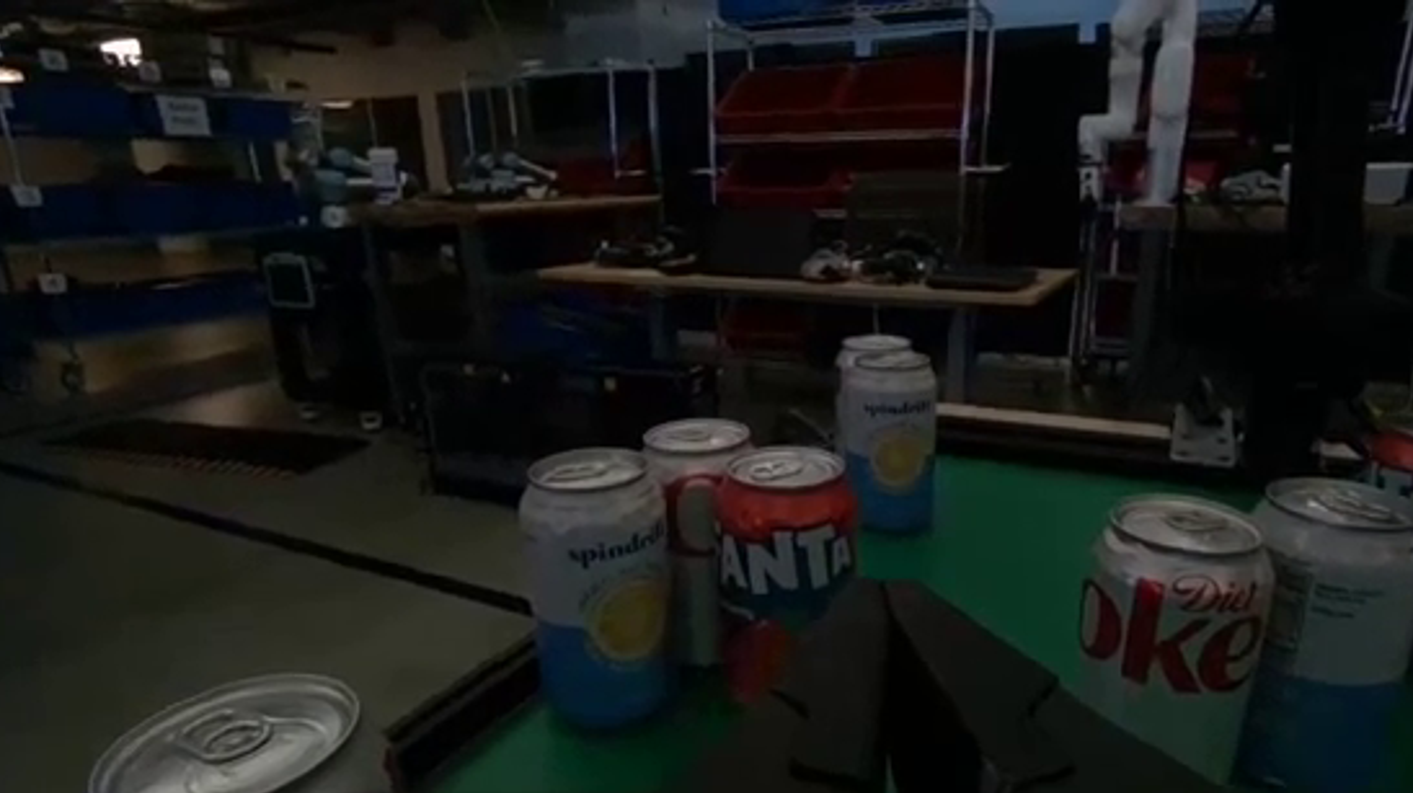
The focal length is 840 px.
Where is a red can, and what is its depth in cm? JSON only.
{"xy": [786, 507], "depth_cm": 36.1}
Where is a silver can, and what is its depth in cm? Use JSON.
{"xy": [231, 758], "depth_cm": 19.3}
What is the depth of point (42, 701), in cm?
190.6
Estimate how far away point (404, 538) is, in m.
2.757
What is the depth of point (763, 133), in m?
3.612
